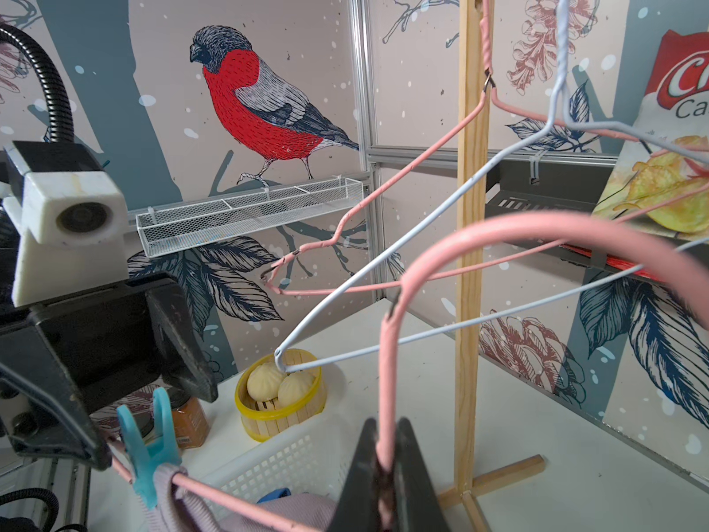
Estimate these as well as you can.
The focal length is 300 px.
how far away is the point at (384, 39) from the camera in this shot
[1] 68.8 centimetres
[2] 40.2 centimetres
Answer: [1] 68.8 centimetres
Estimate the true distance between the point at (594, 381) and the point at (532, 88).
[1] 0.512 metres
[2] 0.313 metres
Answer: [1] 0.512 metres
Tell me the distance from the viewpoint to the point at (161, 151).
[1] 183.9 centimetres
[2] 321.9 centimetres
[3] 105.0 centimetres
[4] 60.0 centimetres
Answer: [4] 60.0 centimetres
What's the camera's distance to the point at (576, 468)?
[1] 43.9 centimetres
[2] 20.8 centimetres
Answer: [1] 43.9 centimetres
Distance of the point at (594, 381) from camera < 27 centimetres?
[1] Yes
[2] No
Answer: [2] No
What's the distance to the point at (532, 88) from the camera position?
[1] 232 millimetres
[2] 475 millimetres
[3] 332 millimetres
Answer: [2] 475 millimetres
